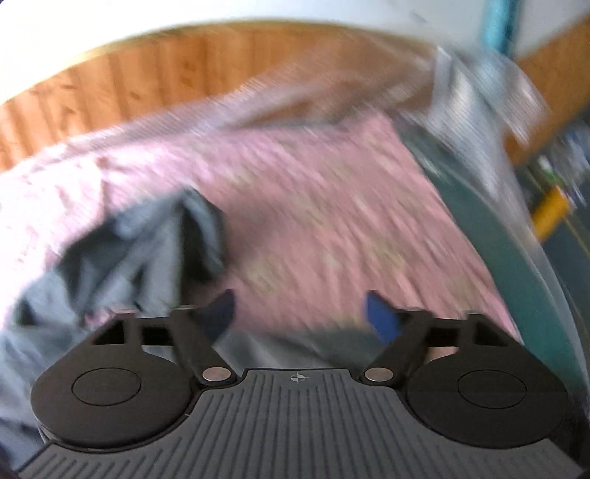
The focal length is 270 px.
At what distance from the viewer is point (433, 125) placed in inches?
21.35

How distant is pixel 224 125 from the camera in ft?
1.512

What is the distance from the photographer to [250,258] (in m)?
0.316

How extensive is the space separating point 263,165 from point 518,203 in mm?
535

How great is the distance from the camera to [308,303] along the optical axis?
11.36 inches

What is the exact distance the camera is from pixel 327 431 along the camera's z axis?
43mm

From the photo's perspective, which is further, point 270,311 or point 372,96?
point 372,96

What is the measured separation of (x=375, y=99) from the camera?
503mm

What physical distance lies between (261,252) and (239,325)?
0.094 meters

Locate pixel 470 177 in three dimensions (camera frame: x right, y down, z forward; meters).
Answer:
(0.347, -0.133, 0.475)

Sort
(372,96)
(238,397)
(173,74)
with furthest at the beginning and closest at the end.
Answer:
(372,96) > (173,74) > (238,397)

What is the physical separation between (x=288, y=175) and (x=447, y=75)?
0.462 meters

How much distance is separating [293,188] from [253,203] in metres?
0.065

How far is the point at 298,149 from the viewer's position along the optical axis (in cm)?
45.7

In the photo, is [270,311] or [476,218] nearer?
[270,311]

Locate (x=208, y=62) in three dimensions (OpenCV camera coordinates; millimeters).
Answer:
(-159, -312, 383)

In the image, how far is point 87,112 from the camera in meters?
0.350

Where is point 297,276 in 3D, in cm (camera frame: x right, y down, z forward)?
(-0.4, 3.8, 30.9)

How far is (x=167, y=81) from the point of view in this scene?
1.243 feet

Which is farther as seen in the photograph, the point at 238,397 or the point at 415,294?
the point at 415,294

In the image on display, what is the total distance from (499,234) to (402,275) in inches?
9.25

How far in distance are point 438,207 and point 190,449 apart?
1.483 feet

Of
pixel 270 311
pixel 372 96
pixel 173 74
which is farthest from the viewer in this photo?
pixel 372 96
